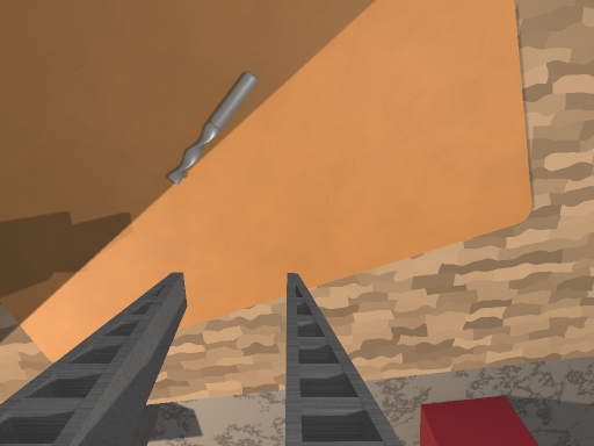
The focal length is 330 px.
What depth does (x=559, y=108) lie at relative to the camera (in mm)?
300

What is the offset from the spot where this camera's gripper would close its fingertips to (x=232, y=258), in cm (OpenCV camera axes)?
(-4.6, 1.3, 22.8)

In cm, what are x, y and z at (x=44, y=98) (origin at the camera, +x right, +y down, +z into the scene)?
(-21.8, -10.8, 28.6)

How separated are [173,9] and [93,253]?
0.799ft

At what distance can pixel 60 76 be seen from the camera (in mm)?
280

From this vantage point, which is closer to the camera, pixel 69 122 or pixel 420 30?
pixel 420 30

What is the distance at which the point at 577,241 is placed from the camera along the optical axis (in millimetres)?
352

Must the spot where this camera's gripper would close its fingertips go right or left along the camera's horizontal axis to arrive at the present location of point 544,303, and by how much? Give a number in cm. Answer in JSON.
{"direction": "right", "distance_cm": 30.7}

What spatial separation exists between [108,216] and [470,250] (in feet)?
1.226

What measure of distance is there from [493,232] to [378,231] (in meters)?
0.122

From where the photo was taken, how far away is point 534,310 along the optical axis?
0.385 meters

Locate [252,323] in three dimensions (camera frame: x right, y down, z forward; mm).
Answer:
(-52, 116, 384)

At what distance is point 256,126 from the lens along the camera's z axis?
11.74 inches

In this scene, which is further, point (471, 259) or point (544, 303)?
point (544, 303)

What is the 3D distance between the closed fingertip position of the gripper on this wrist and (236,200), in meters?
0.212

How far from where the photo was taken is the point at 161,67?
0.279 m

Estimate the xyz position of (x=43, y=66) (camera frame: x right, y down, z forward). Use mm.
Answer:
(-212, -130, 277)

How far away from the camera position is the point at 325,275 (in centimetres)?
35.9

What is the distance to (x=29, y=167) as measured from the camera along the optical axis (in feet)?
1.012

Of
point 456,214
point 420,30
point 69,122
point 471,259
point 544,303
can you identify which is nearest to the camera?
point 420,30

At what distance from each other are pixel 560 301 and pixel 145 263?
0.465 meters

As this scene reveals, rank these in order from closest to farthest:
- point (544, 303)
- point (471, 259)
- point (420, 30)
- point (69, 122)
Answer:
point (420, 30)
point (69, 122)
point (471, 259)
point (544, 303)

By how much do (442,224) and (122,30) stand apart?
33.7 cm

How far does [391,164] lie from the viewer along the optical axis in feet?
1.030

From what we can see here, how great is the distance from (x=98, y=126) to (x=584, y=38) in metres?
0.425

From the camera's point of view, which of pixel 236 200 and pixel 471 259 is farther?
pixel 471 259
